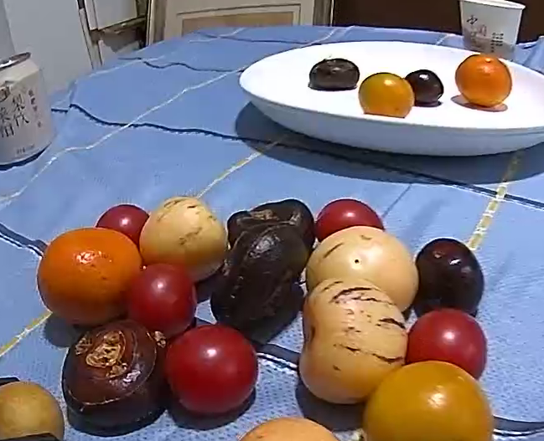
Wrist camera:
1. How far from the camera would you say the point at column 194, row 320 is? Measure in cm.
It's 20.8 centimeters away.
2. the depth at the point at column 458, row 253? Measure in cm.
It's roughly 19.1 centimeters from the lens.
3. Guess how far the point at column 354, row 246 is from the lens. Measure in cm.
Approximately 19.0 centimeters.
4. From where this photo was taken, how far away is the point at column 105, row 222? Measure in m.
Around 0.244 meters.
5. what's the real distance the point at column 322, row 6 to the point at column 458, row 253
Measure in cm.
Looks like 136.5 centimeters.
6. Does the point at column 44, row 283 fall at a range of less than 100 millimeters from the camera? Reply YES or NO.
NO
